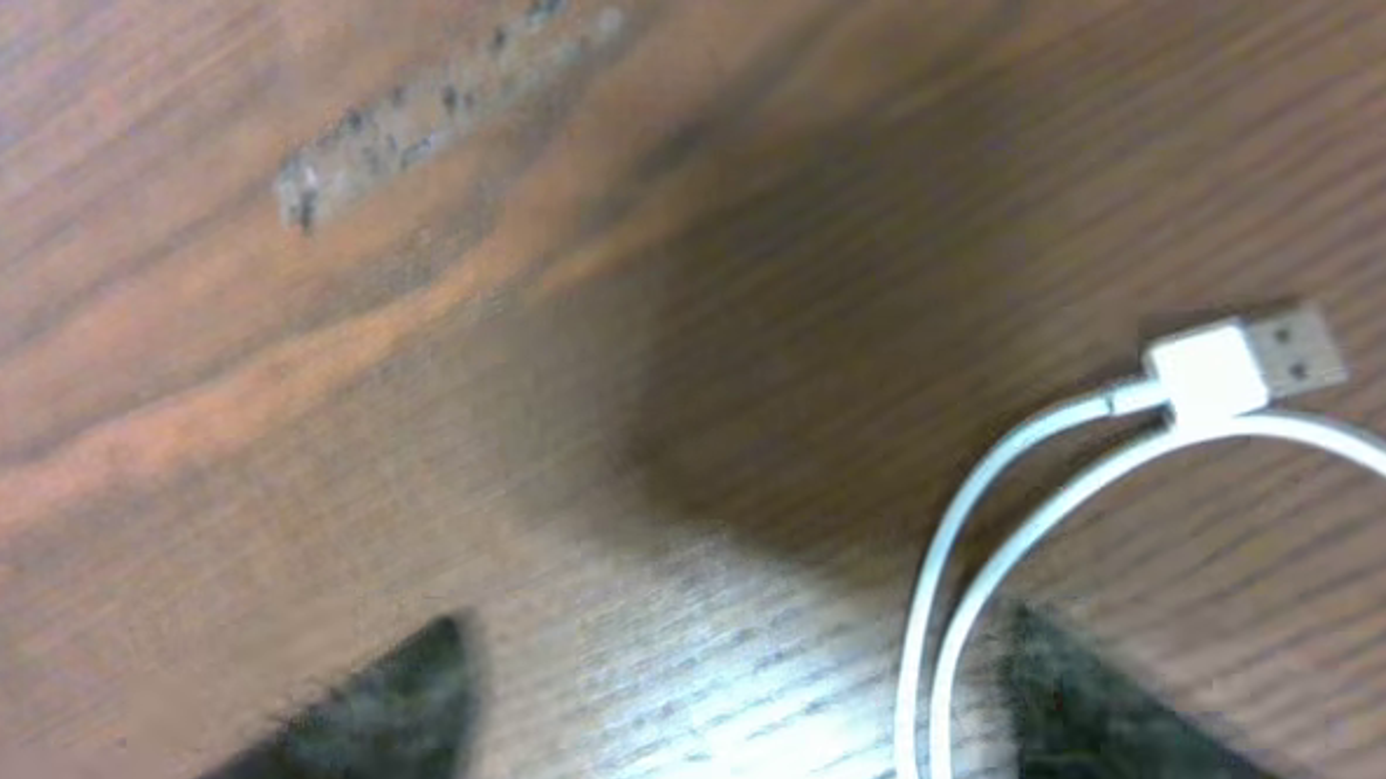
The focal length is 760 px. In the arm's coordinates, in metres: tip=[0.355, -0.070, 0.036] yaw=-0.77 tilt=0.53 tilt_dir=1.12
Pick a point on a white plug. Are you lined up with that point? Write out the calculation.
White plug: at (1253, 359)
Where the gripper would land: (762, 627)
Error right in the picture ≈ 0.081 m
Error up in the picture ≈ 0.047 m
Picture right, in the arm's axes = (cos(yaw), sin(yaw)) = (cos(-0.77), sin(-0.77)) = (0.718, -0.696)
Picture up, in the arm's axes = (-sin(yaw), cos(yaw)) = (0.696, 0.718)
Move = error right * picture right + error up * picture up = 0.081 * (0.718, -0.696) + 0.047 * (0.696, 0.718) = (0.091, -0.023) m
Goal = tip + move = (0.355, -0.070) + (0.091, -0.023) = (0.446, -0.093) m
Length of the move = sqrt(0.091^2 + (-0.023)^2) = 0.094 m
Lined up (within 0.02 m)? 0.094 >= 0.02, so no
